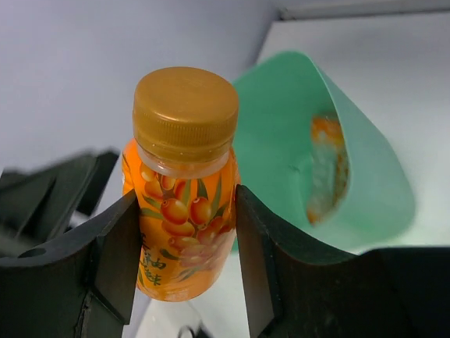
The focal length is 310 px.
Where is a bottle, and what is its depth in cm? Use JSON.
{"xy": [180, 169], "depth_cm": 11.6}
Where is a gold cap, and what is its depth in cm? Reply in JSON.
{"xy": [186, 108], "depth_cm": 10.7}
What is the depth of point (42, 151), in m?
0.556
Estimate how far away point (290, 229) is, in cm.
9.1
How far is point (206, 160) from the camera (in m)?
0.115
